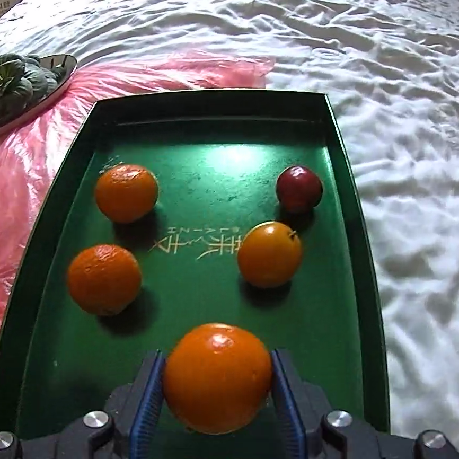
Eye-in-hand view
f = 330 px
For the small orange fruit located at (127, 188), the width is four centimetres.
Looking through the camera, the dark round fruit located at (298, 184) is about twenty-one centimetres away.
